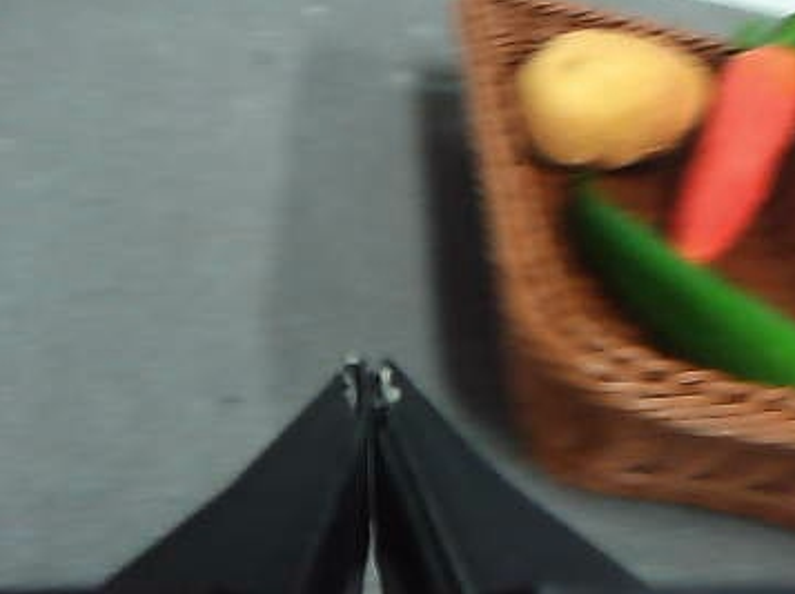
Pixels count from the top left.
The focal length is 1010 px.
Query: To move the tan potato toward the frame edge it is already nearest, should the wrist yaw right or left?
Result: Left.
Query: Which way should the gripper drift, left or right, to steer clear of the tan potato?
Result: Left.
Query: Discarding the one that sits higher in the picture, which of the pepper at 709,305 or the orange-red carrot is kept?
Result: The pepper.
Query: Which side, left or right, should the arm veer to avoid clipping the orange-red carrot?
Result: Left.
